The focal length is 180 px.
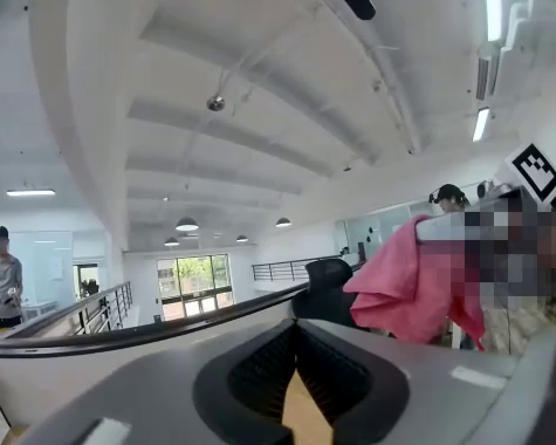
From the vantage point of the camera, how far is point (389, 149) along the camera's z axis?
4185 mm

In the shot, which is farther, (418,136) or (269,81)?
(418,136)

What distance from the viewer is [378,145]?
4060 millimetres

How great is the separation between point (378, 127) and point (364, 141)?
59.2 centimetres

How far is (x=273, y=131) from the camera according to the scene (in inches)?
138.69

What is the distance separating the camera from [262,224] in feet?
21.369

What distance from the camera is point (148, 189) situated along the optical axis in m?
4.209

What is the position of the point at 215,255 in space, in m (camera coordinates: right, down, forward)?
(-2.250, 1.182, 6.185)

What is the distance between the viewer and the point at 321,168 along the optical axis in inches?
199.73

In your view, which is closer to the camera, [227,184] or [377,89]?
[377,89]

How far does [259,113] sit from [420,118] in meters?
3.320

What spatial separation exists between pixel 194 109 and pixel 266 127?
1372 mm

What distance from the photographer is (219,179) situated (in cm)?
453.7

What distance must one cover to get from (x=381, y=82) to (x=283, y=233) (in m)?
5.032

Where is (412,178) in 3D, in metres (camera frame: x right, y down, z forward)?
(3.616, -1.265, 3.982)

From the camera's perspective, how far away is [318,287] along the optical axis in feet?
2.972

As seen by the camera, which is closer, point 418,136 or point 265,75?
point 265,75

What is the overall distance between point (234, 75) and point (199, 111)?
97.7 centimetres

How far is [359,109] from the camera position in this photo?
2851 mm

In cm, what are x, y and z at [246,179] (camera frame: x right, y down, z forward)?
(-91.1, -122.9, 503.2)

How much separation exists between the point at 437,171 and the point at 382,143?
166.5cm

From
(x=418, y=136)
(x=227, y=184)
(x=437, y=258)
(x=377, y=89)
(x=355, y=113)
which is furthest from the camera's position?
(x=227, y=184)

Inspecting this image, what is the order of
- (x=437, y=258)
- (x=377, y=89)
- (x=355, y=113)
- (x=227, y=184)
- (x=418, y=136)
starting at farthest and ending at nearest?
1. (x=227, y=184)
2. (x=418, y=136)
3. (x=355, y=113)
4. (x=377, y=89)
5. (x=437, y=258)
